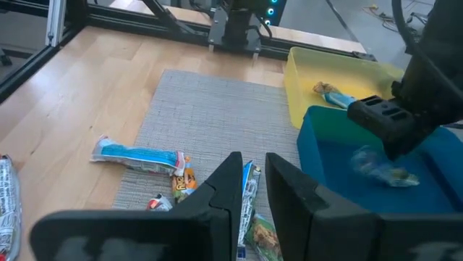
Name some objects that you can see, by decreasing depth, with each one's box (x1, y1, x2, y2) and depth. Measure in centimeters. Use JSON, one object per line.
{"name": "yellow plastic bin", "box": [284, 47, 403, 128], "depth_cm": 54.3}
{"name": "blue plastic bin", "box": [297, 106, 463, 214], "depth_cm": 41.4}
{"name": "gray woven placemat", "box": [113, 70, 300, 221], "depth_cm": 40.3}
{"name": "silver snack package", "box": [351, 146, 420, 187], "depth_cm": 38.0}
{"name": "blue white snack wrapper", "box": [237, 161, 261, 260], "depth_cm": 31.8}
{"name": "blue white snack wrapper", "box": [90, 136, 185, 176], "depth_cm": 30.4}
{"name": "orange snack wrapper", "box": [171, 157, 197, 204], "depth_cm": 29.5}
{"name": "silver snack package", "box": [147, 194, 173, 212], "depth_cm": 27.1}

